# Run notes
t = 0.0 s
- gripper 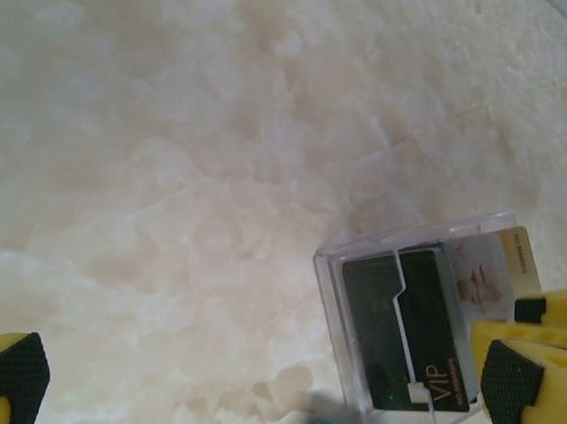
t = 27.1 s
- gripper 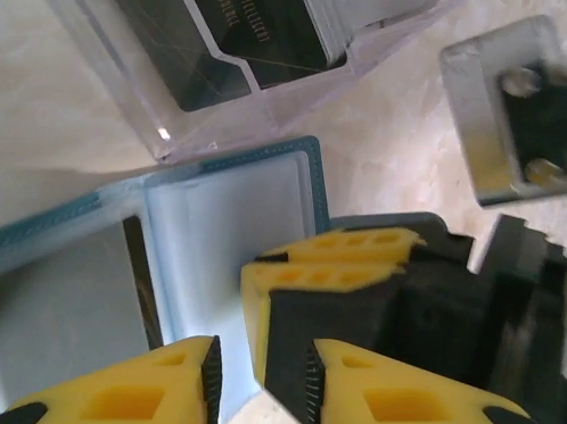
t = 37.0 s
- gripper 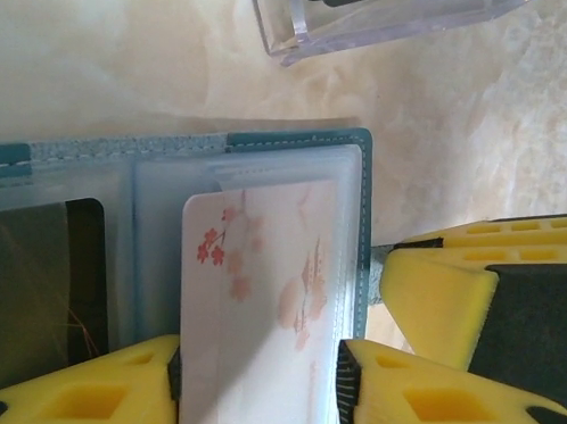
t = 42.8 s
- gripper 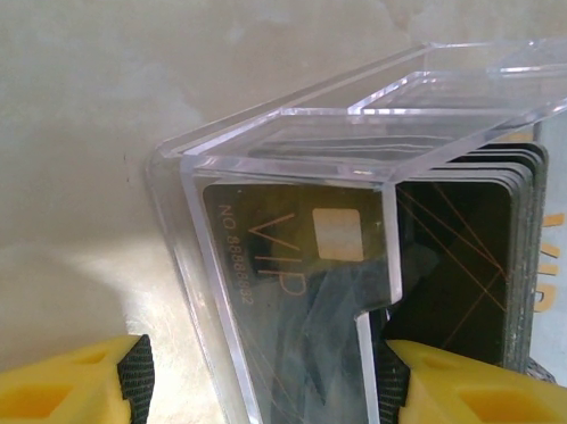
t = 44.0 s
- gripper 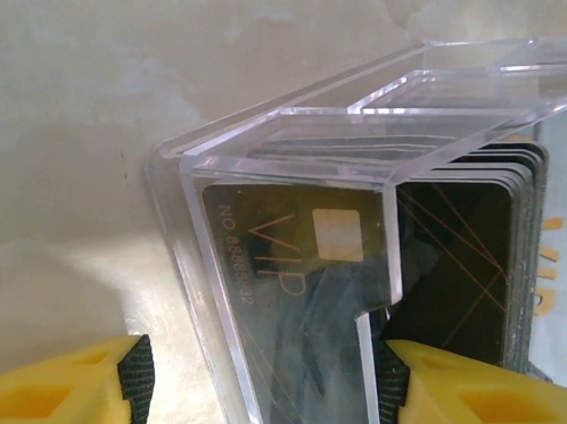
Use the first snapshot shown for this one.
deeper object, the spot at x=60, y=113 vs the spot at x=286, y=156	the spot at x=286, y=156
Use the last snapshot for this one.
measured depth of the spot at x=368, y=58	12 cm
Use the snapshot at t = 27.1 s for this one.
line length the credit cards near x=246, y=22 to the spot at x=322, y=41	2 cm
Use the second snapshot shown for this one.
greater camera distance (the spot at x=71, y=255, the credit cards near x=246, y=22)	the spot at x=71, y=255
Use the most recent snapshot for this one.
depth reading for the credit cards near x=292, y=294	9 cm
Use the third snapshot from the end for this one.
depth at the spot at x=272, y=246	11 cm
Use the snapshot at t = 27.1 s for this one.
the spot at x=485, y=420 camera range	6 cm
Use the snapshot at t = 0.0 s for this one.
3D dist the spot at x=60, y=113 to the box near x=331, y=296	18 cm
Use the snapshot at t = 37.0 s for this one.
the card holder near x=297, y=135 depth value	12 cm
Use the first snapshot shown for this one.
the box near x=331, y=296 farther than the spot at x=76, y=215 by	8 cm
